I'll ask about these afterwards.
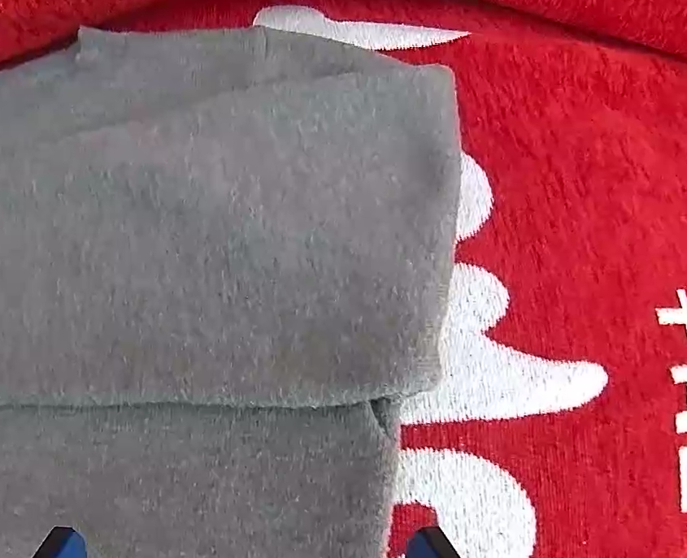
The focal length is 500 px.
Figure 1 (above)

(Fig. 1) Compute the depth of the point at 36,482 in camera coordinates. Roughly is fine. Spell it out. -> sixteen centimetres
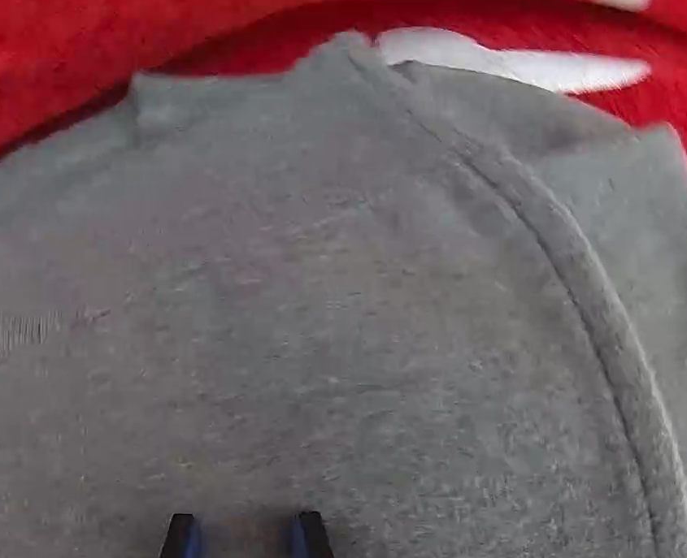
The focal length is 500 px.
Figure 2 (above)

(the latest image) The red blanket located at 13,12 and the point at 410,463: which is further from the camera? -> the red blanket located at 13,12
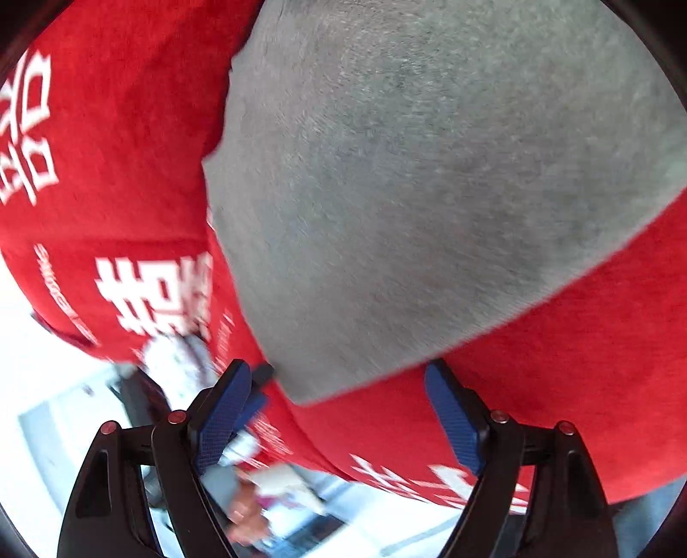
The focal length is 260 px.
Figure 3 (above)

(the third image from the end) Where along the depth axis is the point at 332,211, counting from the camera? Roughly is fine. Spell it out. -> twenty centimetres
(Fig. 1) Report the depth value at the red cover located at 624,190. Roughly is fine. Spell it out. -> twenty-three centimetres
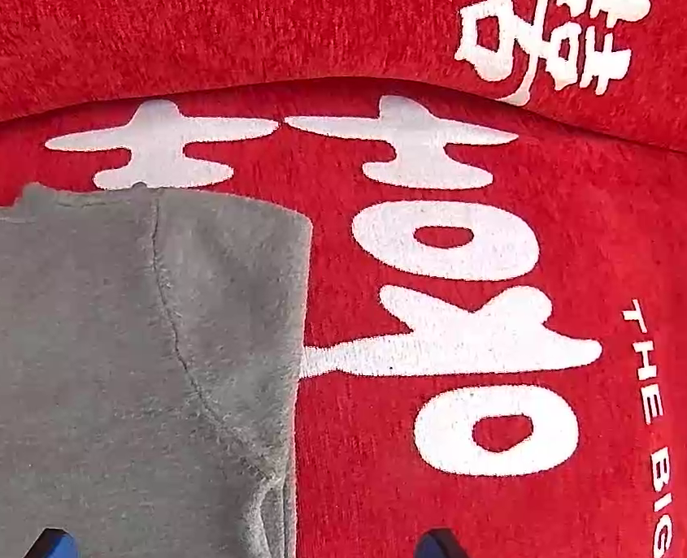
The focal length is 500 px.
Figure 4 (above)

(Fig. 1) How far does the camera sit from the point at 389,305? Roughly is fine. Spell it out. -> nineteen centimetres
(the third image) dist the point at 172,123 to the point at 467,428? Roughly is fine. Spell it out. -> thirty-six centimetres
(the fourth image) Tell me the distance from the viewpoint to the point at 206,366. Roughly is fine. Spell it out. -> twenty-five centimetres
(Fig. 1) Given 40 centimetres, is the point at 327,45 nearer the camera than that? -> yes
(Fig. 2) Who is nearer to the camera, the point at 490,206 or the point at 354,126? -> the point at 490,206
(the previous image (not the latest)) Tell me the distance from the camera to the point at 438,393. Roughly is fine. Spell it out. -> ten centimetres
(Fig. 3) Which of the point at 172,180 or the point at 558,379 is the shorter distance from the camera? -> the point at 558,379
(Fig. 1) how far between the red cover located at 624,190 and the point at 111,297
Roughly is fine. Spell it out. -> twenty-five centimetres
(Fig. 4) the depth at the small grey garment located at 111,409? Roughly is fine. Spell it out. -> twenty-four centimetres
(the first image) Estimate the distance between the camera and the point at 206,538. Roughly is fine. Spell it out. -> fifteen centimetres
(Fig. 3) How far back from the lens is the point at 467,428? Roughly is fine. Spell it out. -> seven centimetres
